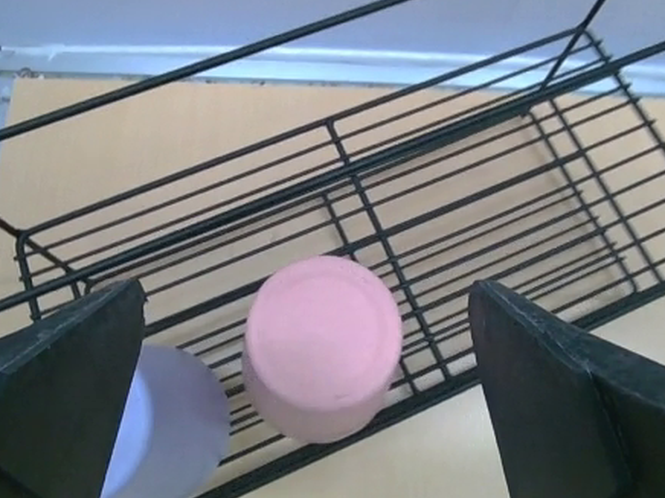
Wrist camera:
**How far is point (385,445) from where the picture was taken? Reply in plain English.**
It's roughly 47.2 cm from the lens.

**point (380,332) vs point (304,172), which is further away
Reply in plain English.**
Point (304,172) is the farther one.

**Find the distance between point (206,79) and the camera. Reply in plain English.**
It's 57.7 cm away.

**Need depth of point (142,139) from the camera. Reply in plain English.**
I'd estimate 54.4 cm.

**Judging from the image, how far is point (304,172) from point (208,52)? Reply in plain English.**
My estimate is 16.6 cm.

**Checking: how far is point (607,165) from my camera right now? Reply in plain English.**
It's 55.4 cm away.

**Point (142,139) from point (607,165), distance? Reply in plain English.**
It's about 43.3 cm.

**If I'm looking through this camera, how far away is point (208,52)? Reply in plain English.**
Around 58.3 cm.

